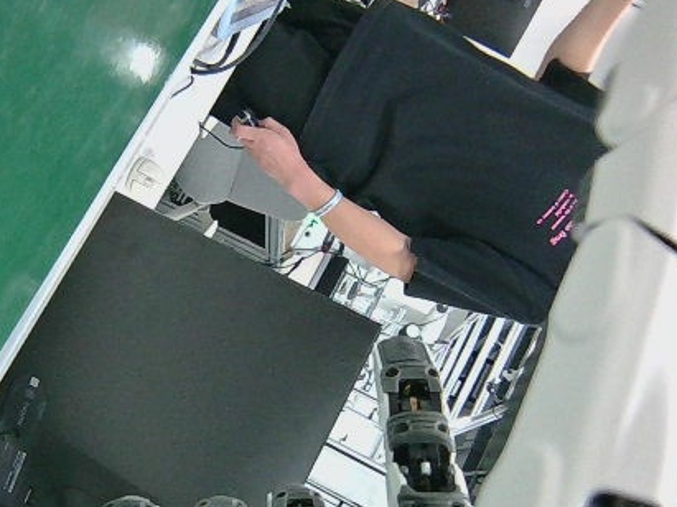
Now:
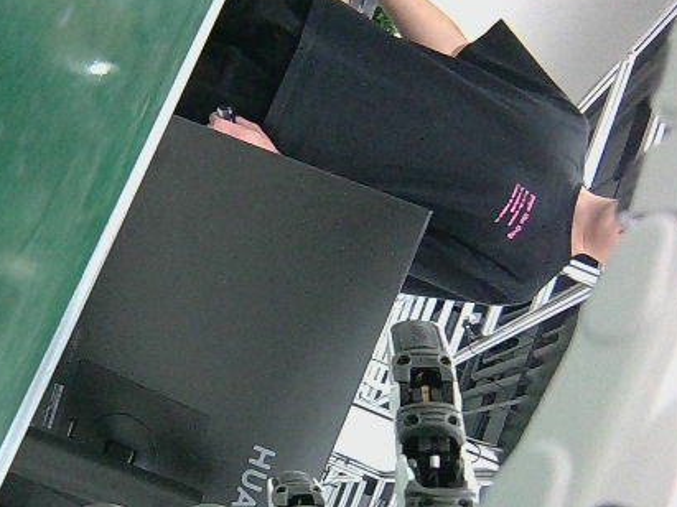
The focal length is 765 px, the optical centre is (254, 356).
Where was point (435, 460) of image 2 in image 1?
moved
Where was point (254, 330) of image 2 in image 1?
[207, 420]
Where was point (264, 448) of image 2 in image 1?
out of view
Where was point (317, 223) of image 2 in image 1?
[275, 323]
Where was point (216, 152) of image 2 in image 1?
[186, 246]
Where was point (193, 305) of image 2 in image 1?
[152, 390]
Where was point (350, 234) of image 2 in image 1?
[305, 337]
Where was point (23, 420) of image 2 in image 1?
out of view
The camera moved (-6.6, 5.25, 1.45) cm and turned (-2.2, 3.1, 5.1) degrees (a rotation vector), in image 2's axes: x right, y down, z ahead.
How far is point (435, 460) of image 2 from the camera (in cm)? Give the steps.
Match in image 1: it moved, so can't triangulate
Depth ≈ 19.0 cm
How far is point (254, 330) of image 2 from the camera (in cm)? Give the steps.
Match in image 1: (207, 420)
Lens distortion: small
Corrected for the turn = (207, 420) rotated by (2.2, -3.1, -5.1) degrees = (170, 397)
Parallax in x = 170 − 254 = -84 px
Pixels from centre = 170 − 254 = -84 px
Depth = (focal length × move right − pixels from centre × move ahead) / parallax = (765 × (-6.6) − (-84) × 1.45) / (-84) = (-5049 − (-121.8)) / (-84) = -4927.2 / (-84) = 58.7 cm
